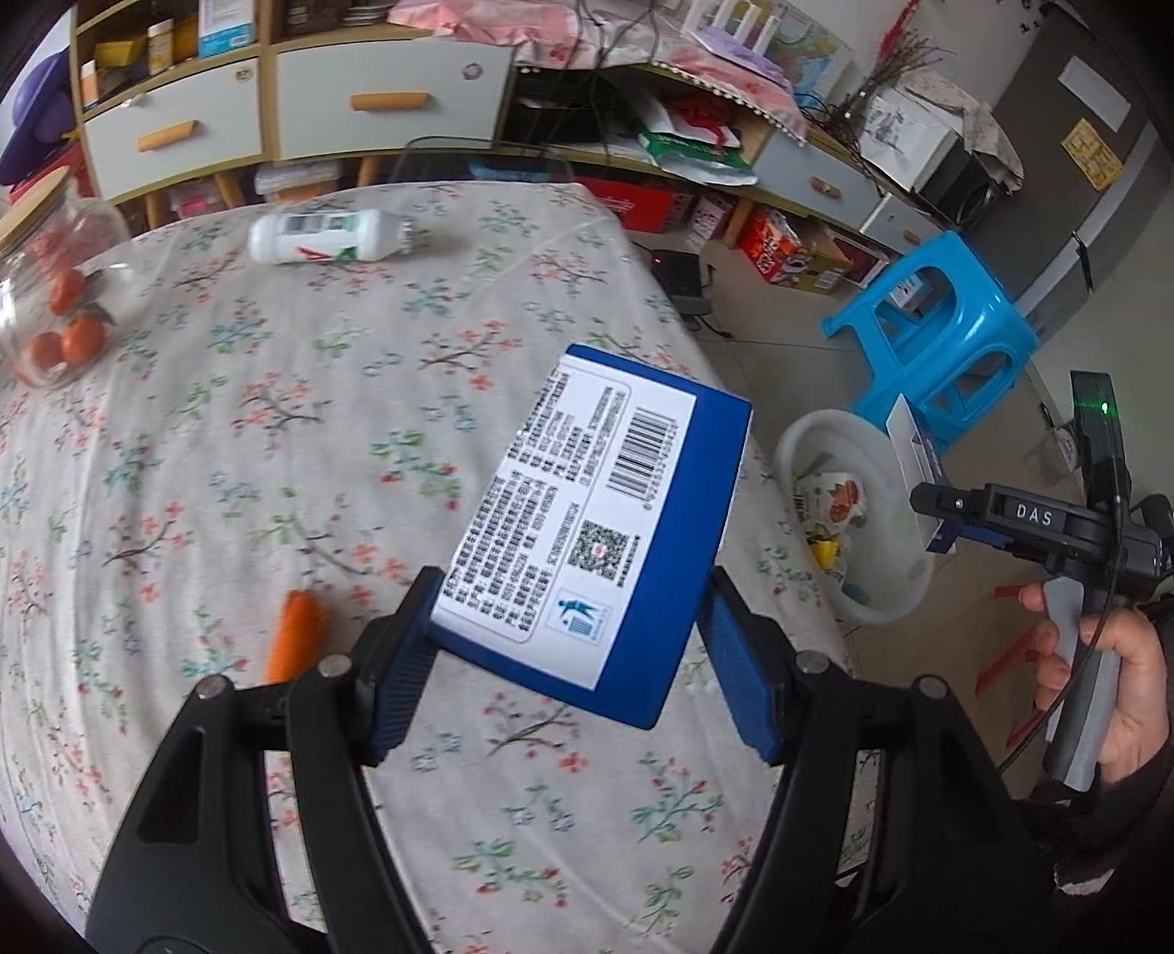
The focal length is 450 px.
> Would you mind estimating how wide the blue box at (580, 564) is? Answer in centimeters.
Around 5.5 centimeters across.
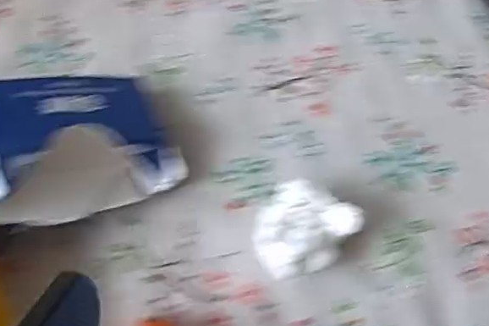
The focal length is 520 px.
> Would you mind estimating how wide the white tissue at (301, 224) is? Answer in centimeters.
Around 4.1 centimeters across.
